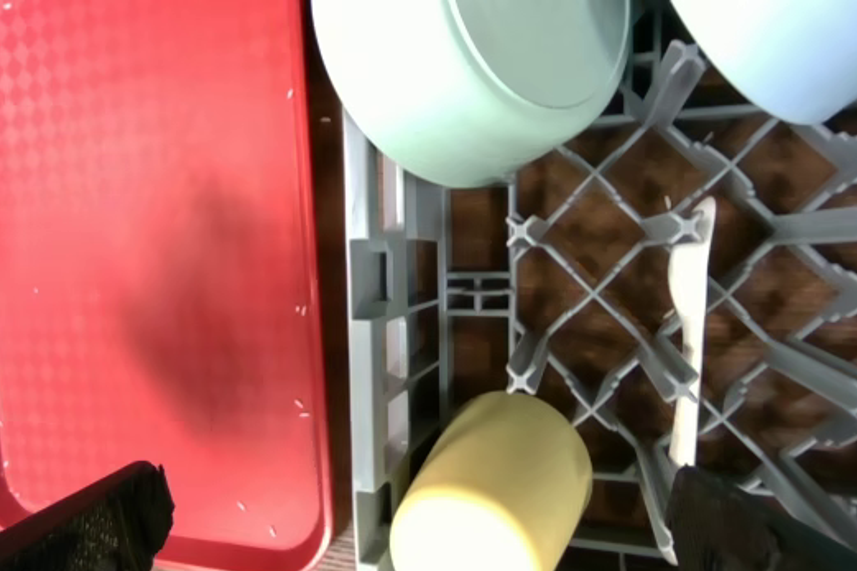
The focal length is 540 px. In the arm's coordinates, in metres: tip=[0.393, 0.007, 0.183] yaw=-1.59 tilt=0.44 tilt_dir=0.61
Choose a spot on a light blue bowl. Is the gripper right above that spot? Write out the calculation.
Light blue bowl: at (800, 51)
Where the gripper would land: (510, 339)
Gap right in the picture: about 0.085 m
Gap up in the picture: about 0.099 m
Picture right, in the arm's axes = (cos(yaw), sin(yaw)) = (cos(-1.59), sin(-1.59)) = (-0.019, -1.000)
Picture up, in the arm's axes = (-sin(yaw), cos(yaw)) = (1.000, -0.019)
Move = gap right * picture right + gap up * picture up = 0.085 * (-0.019, -1.000) + 0.099 * (1.000, -0.019) = (0.097, -0.087) m
Goal = tip + move = (0.393, 0.007) + (0.097, -0.087) = (0.490, -0.080) m
Length of the move = sqrt(0.097^2 + (-0.087)^2) = 0.130 m
Lined up (within 0.02 m)? 0.130 >= 0.02, so no
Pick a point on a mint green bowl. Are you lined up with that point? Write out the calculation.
Mint green bowl: at (471, 74)
Where the gripper would land: (510, 339)
Gap right in the picture: about -0.004 m
Gap up in the picture: about 0.095 m
Picture right, in the arm's axes = (cos(yaw), sin(yaw)) = (cos(-1.59), sin(-1.59)) = (-0.019, -1.000)
Picture up, in the arm's axes = (-sin(yaw), cos(yaw)) = (1.000, -0.019)
Move = gap right * picture right + gap up * picture up = -0.004 * (-0.019, -1.000) + 0.095 * (1.000, -0.019) = (0.095, 0.002) m
Goal = tip + move = (0.393, 0.007) + (0.095, 0.002) = (0.488, 0.009) m
Length of the move = sqrt(0.095^2 + 0.002^2) = 0.095 m
Lined up (within 0.02 m)? 0.095 >= 0.02, so no
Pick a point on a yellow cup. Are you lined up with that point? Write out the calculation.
Yellow cup: at (495, 496)
Where the gripper would land: (510, 339)
Gap right in the picture: about 0.004 m
Gap up in the picture: about -0.041 m
Picture right, in the arm's axes = (cos(yaw), sin(yaw)) = (cos(-1.59), sin(-1.59)) = (-0.019, -1.000)
Picture up, in the arm's axes = (-sin(yaw), cos(yaw)) = (1.000, -0.019)
Move = gap right * picture right + gap up * picture up = 0.004 * (-0.019, -1.000) + (-0.041) * (1.000, -0.019) = (-0.041, -0.003) m
Goal = tip + move = (0.393, 0.007) + (-0.041, -0.003) = (0.352, 0.004) m
Length of the move = sqrt((-0.041)^2 + (-0.003)^2) = 0.041 m
Lined up (within 0.02 m)? 0.041 >= 0.02, so no
